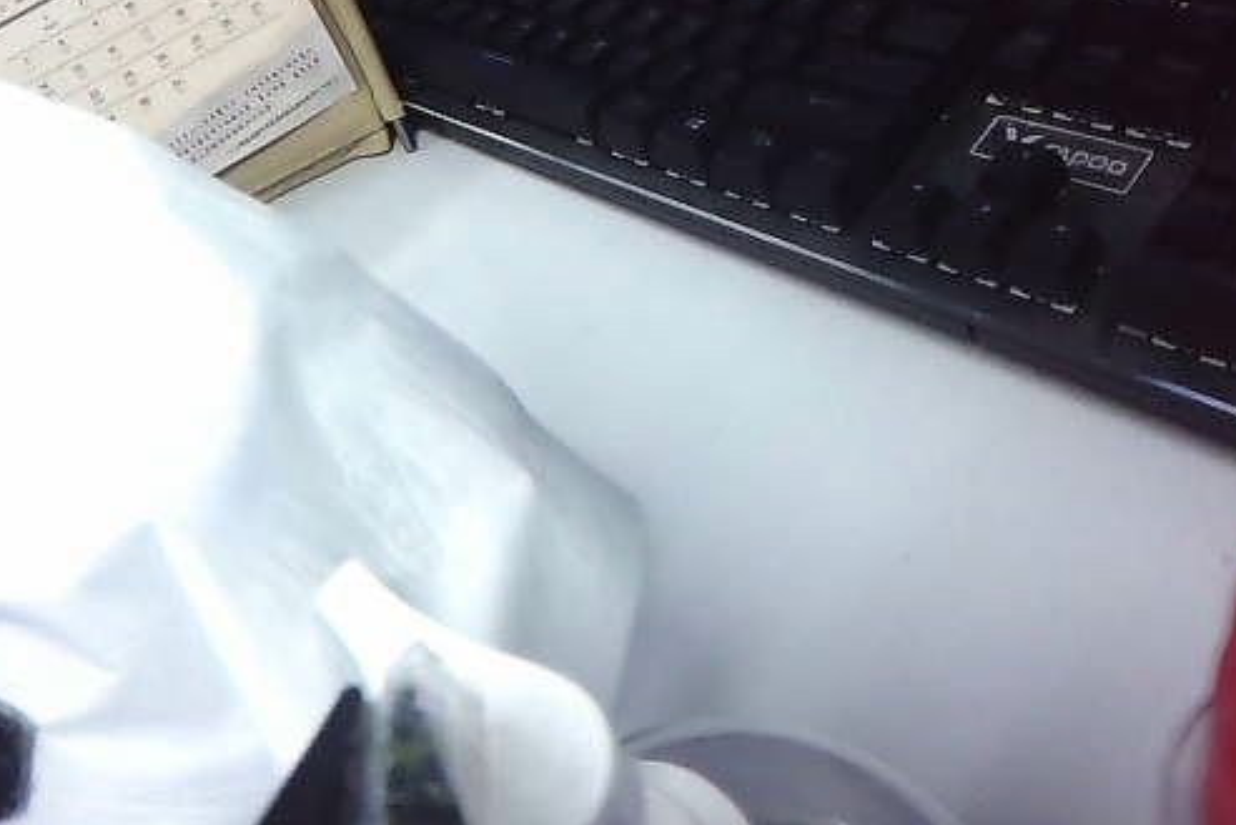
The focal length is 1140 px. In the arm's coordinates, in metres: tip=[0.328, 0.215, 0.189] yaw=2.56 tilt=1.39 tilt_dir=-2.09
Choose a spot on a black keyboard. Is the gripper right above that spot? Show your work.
Black keyboard: at (979, 116)
Where the gripper would land: below the image
Error right in the image ≈ 0.105 m
Error up in the image ≈ 0.216 m
Image right, in the arm's axes = (cos(yaw), sin(yaw)) = (cos(2.56), sin(2.56)) = (-0.836, 0.549)
Image up, in the arm's axes = (-sin(yaw), cos(yaw)) = (-0.549, -0.836)
Move = error right * image right + error up * image up = 0.105 * (-0.836, 0.549) + 0.216 * (-0.549, -0.836) = (-0.206, -0.123) m
Goal = tip + move = (0.328, 0.215) + (-0.206, -0.123) = (0.122, 0.092) m
Length of the move = sqrt((-0.206)^2 + (-0.123)^2) = 0.240 m
Lined up (within 0.02 m)? 0.240 >= 0.02, so no
